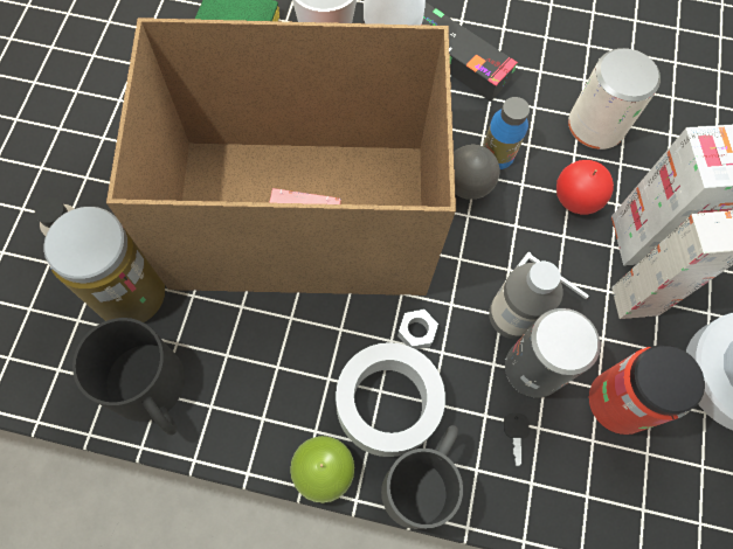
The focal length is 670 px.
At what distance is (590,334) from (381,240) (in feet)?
0.721

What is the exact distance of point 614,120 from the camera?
31.59 inches

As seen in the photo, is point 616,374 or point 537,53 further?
point 537,53

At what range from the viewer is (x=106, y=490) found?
1393mm

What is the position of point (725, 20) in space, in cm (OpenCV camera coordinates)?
(50.0, -35.5, 94.7)

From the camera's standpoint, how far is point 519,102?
76.7cm

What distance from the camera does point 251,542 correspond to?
1367mm

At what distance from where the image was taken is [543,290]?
658 mm

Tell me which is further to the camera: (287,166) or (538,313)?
(287,166)

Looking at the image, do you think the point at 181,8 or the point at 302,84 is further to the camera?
the point at 181,8

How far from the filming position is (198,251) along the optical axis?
67.1cm

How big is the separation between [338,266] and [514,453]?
0.275 metres

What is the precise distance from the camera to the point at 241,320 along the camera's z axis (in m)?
0.768

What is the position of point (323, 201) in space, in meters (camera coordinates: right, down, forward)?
(-0.051, -0.086, 0.793)

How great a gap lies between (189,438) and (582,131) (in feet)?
1.950

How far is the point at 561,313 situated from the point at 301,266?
0.267m

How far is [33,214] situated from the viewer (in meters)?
0.807
